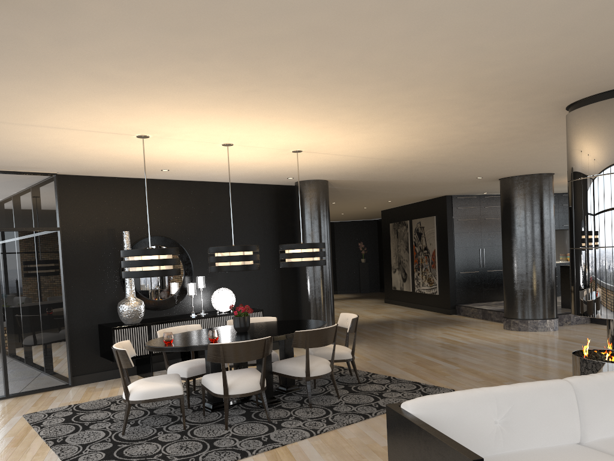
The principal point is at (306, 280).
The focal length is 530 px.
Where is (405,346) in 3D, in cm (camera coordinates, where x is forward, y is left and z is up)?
(854, -158, -104)

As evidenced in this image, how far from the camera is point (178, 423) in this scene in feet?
16.5

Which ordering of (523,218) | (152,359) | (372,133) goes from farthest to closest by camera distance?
(523,218)
(152,359)
(372,133)

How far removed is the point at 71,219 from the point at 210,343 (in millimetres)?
3189

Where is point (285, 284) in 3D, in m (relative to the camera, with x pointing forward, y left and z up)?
(8.91, 0.36, -0.06)

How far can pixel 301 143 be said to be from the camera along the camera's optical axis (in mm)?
5667

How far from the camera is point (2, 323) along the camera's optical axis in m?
6.33

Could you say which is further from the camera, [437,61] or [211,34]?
[437,61]

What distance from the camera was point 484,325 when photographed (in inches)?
408

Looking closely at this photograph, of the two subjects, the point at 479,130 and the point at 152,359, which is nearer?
the point at 479,130

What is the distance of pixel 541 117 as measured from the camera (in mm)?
5026

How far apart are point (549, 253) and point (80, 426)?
7812 millimetres

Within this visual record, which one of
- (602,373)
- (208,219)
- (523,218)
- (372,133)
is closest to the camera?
(602,373)

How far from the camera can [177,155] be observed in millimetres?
5937

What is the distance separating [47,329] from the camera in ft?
21.9

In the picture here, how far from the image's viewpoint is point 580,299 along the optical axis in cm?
461

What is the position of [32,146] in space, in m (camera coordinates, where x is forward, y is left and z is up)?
(5.17, 2.68, 1.31)

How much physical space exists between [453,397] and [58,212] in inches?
228

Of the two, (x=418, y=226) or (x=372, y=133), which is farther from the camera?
(x=418, y=226)

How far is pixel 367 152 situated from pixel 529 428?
4.34 metres

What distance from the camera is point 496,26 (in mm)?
2880

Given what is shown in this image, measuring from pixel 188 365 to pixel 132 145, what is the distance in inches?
91.7

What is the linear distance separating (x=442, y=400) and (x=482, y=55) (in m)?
2.15
